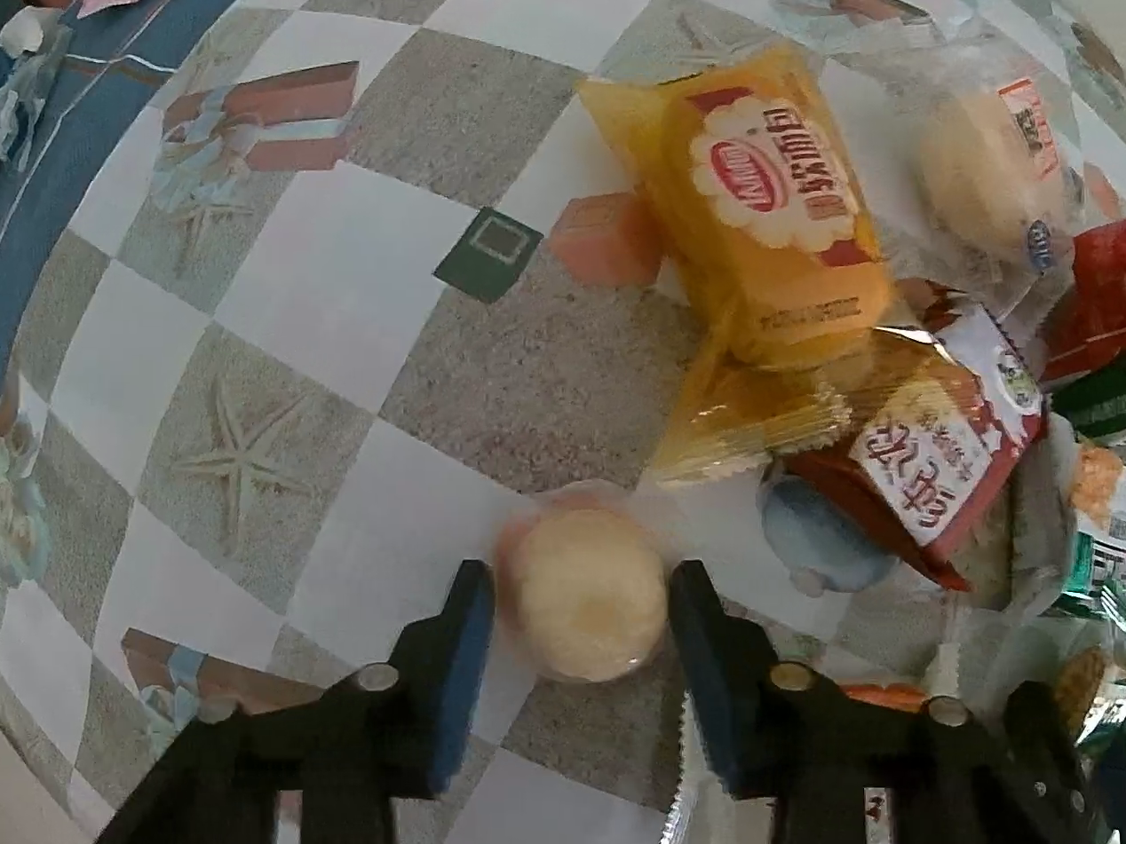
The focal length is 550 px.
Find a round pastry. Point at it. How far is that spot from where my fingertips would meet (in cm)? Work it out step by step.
Where the fingertips would meet: at (575, 577), depth ≈ 13.1 cm
Round pastry: at (586, 596), depth ≈ 11.2 cm
Forward = object depth - fingertip depth = 11.2 - 13.1 = -1.9 cm
Right of the fingertips ≈ 0.2 cm
Down from the fingertips ≈ -0.1 cm
Total distance = sqrt(forward^2 + right^2 + down^2) = sqrt((-1.9)^2 + 0.2^2 + (-0.1)^2) = 1.9 cm
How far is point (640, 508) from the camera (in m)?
0.131
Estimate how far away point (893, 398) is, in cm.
11.0
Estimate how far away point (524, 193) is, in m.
0.139
